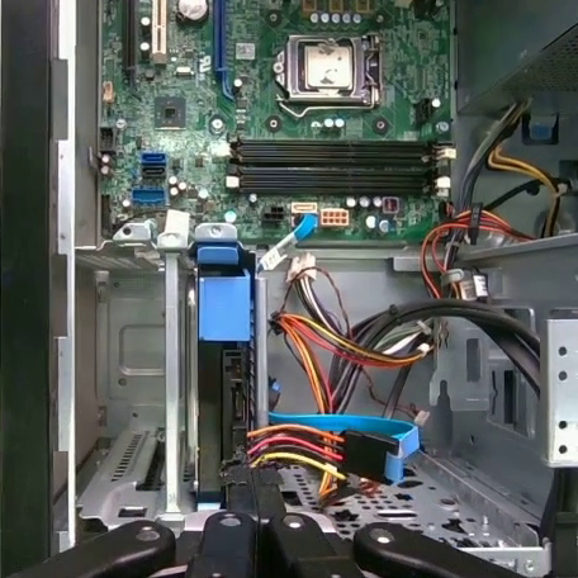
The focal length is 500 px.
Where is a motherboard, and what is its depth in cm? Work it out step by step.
Position in the image: (316, 100)
Opposite edges: (102, 114), (450, 114)
Span in the image = 450 - 102 = 348 px
True span ≈ 24.6 cm
Distance = focal length × true span / span in the image = 500 × 24.6 / 348 = 35.3 cm
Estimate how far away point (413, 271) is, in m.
0.362
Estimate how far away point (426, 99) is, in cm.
34.4
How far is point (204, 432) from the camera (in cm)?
21.0
